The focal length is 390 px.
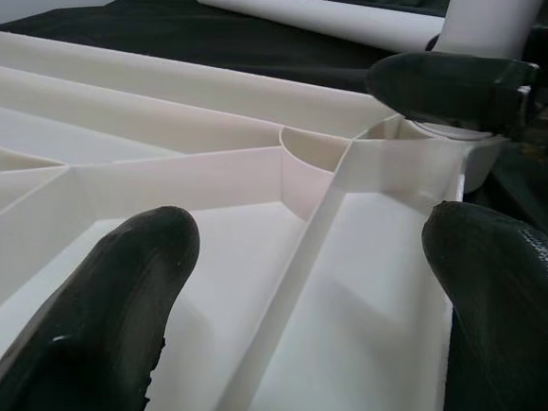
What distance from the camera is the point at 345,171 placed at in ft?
0.618

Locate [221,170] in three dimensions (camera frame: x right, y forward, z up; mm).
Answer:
(-25, 185, 17)

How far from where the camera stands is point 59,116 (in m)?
0.262

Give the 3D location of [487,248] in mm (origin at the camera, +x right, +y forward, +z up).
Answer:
(41, 72, -8)

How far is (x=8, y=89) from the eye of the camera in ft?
0.885

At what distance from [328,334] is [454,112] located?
0.110m

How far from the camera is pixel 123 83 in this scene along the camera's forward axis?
0.249m

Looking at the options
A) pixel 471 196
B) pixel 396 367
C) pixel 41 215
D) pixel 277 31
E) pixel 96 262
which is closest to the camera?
pixel 96 262

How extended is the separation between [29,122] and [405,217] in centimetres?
25.5

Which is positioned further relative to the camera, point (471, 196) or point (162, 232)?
point (471, 196)

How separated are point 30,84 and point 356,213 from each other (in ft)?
0.769

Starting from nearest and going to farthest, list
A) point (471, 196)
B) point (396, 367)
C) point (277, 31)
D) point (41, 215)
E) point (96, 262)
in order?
point (96, 262) < point (396, 367) < point (41, 215) < point (471, 196) < point (277, 31)

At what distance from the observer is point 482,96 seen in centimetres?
15.6

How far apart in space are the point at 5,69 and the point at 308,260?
10.04 inches

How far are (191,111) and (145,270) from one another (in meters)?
0.163

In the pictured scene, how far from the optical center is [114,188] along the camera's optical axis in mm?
182

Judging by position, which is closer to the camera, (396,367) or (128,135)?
(396,367)

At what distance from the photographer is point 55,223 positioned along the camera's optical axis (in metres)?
0.167

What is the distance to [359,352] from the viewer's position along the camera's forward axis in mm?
128

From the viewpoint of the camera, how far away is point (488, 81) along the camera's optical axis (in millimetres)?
153

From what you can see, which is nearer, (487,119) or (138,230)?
(138,230)

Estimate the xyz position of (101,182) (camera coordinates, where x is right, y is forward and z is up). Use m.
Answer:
(-0.080, 0.179, 0.011)

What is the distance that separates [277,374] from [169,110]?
0.161 m
